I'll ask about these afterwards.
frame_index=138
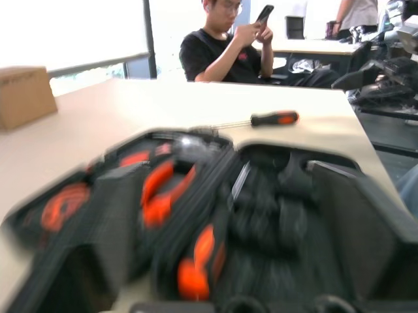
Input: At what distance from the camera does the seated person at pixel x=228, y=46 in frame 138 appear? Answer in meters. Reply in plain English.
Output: About 1.184 m.
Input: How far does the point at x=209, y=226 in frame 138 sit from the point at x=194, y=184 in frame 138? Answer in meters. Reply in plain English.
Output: Best guess: 0.058 m.
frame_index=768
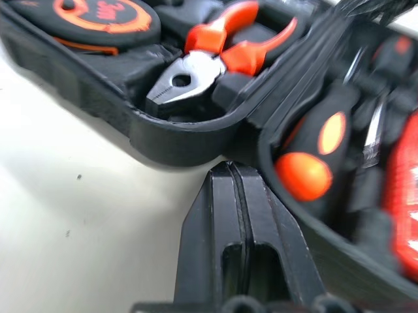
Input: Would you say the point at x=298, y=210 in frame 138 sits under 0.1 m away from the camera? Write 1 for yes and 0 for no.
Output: 0
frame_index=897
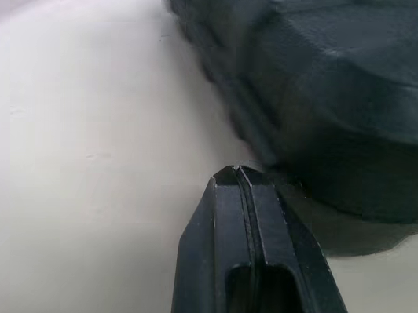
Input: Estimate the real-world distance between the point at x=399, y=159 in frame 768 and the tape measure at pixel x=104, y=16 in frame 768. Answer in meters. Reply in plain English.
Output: Estimated: 0.143 m.
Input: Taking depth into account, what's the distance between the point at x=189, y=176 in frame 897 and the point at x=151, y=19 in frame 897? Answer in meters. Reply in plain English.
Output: 0.154 m
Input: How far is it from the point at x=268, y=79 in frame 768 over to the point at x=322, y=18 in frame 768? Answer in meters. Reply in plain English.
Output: My estimate is 0.082 m.
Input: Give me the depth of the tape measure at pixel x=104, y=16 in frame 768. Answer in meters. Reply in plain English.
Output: 0.117 m, roughly.
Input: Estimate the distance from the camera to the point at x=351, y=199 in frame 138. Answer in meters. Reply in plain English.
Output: 0.078 m, roughly.
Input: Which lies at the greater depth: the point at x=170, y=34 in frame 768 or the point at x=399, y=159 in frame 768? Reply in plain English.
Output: I'd go with the point at x=170, y=34 in frame 768.
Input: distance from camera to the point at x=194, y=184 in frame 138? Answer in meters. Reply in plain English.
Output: It's about 0.256 m away.
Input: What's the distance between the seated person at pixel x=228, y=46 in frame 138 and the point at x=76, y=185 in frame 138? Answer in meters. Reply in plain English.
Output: Somewhere around 1.093 m.
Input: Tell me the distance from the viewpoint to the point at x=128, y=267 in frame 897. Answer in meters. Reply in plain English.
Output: 0.095 m from the camera.
